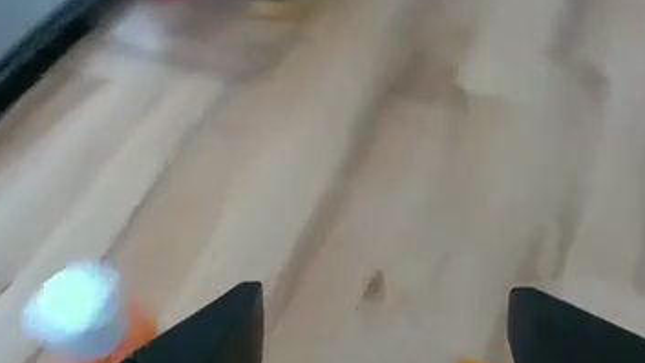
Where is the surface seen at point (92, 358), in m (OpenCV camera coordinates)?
(-0.077, 0.059, 0.196)

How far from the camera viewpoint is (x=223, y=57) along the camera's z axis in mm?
418

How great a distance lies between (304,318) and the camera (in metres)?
0.29

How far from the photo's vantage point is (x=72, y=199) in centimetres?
34.8

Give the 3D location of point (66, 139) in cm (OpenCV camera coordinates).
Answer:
(-16.2, -2.6, 37.9)

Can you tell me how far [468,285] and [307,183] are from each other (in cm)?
10.7

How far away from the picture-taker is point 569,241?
30.2cm

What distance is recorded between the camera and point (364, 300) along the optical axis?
0.954ft

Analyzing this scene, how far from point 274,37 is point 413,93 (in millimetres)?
114

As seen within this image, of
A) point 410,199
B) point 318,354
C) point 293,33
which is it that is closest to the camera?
point 318,354

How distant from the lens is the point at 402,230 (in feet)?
1.03

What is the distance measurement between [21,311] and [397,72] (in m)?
0.26

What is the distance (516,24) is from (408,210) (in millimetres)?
179

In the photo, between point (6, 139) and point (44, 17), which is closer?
point (6, 139)

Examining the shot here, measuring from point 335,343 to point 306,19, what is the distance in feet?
0.83

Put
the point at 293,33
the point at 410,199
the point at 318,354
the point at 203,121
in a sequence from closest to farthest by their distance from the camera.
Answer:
the point at 318,354 < the point at 410,199 < the point at 203,121 < the point at 293,33

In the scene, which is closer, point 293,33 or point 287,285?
point 287,285

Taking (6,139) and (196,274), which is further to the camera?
(6,139)

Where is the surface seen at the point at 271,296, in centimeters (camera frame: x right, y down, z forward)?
(-2.6, 5.8, 29.7)

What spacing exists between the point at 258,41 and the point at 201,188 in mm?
134

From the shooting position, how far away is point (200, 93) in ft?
1.30

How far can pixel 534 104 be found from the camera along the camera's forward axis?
365mm

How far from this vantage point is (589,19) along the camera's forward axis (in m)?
0.41
